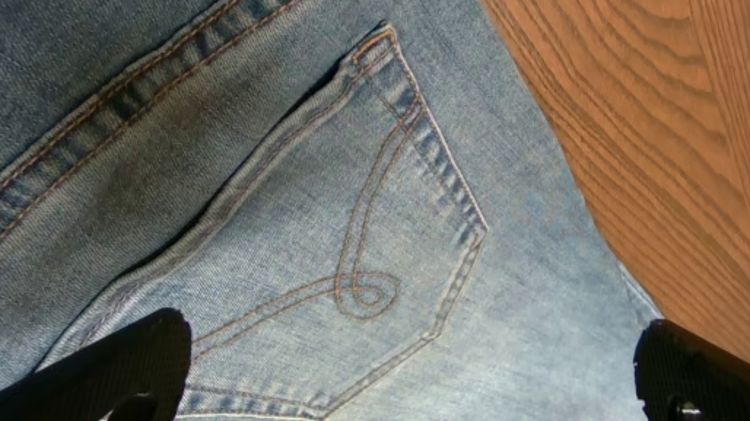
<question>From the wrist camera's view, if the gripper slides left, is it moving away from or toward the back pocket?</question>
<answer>Toward</answer>
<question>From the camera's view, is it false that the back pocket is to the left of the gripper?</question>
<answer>No</answer>
